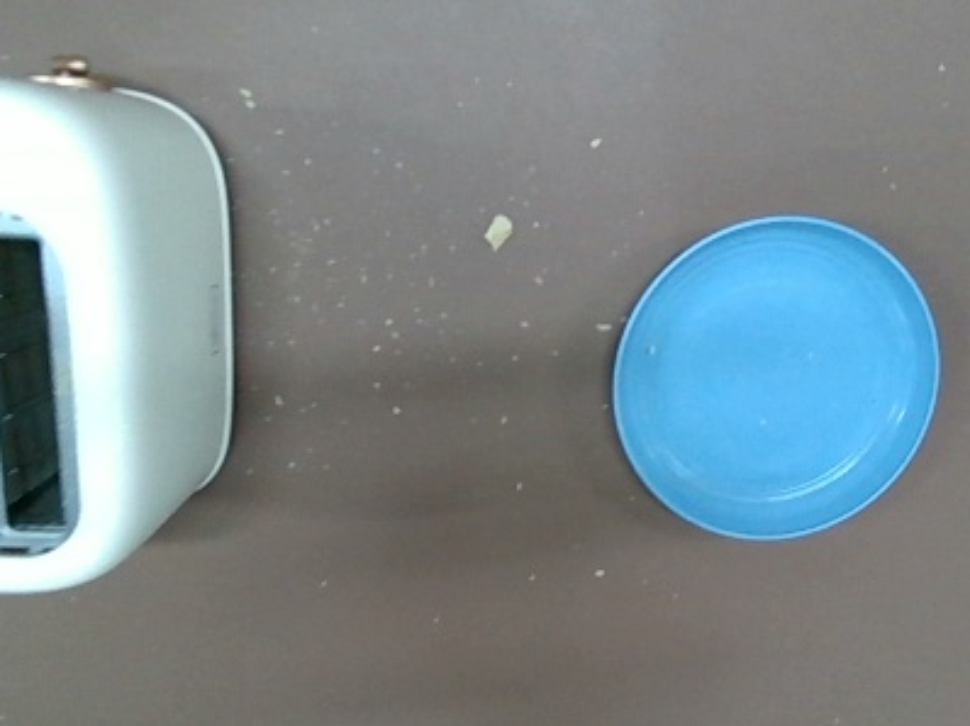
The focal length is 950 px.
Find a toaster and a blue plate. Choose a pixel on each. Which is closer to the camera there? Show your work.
Toaster: at (64, 196), depth ≈ 37.7 cm
Blue plate: at (778, 354), depth ≈ 57.8 cm
Compare the depths: 37.7 < 57.8
Answer: toaster
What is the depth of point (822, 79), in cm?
54.3
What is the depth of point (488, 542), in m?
0.601
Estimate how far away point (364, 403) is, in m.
0.572
